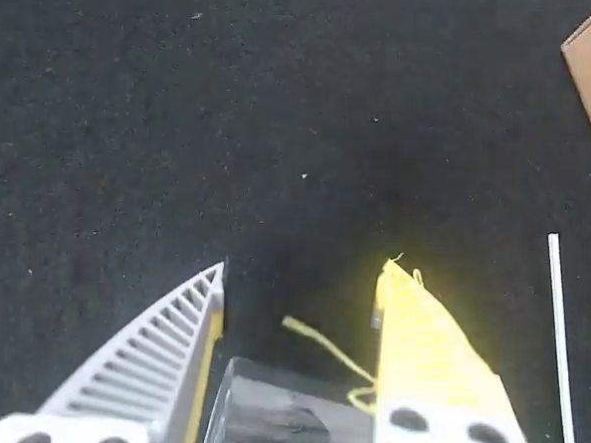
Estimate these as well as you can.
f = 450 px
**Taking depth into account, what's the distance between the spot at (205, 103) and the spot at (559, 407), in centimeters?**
About 20.3 centimeters apart.

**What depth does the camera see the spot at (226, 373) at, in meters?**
The depth is 0.174 meters.

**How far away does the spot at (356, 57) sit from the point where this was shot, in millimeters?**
238 millimeters from the camera.

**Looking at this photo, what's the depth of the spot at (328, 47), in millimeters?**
I'd say 237 millimeters.

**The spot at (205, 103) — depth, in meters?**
Its depth is about 0.214 meters.

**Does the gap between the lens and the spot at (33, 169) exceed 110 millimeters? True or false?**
True

